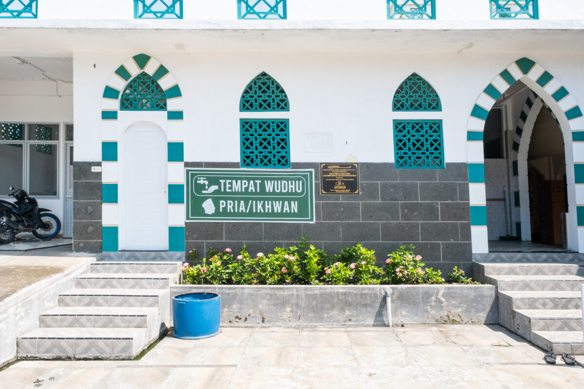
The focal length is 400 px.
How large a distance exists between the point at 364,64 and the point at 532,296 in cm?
403

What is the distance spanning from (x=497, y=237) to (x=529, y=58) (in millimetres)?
3903

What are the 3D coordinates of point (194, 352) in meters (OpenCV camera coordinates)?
(-1.05, 1.70, 4.34)

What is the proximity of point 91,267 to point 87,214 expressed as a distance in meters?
0.88

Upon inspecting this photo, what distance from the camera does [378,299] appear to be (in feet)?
17.5

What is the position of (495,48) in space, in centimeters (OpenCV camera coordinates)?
(310, -223, 617)

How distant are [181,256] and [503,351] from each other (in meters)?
4.38

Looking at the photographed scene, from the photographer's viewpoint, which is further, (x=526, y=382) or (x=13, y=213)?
(x=13, y=213)

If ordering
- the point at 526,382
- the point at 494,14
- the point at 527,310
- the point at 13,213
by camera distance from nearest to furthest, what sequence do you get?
the point at 526,382, the point at 527,310, the point at 494,14, the point at 13,213

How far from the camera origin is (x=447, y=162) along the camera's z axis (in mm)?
6273

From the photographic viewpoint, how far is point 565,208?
316 inches

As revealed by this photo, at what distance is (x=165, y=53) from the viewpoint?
246 inches

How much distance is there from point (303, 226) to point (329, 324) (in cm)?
153

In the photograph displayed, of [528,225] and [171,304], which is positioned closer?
[171,304]

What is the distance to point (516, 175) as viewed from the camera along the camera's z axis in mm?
8523

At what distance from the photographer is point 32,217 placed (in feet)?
25.4

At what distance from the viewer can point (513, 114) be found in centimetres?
870

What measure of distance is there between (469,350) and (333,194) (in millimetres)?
2817

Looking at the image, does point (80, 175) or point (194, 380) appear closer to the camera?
point (194, 380)

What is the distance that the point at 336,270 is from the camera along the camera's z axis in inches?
220

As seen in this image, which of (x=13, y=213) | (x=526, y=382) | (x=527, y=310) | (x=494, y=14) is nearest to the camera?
(x=526, y=382)

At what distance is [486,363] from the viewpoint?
3982mm

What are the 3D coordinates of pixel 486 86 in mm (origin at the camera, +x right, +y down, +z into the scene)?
(3036, -1691, 6320)
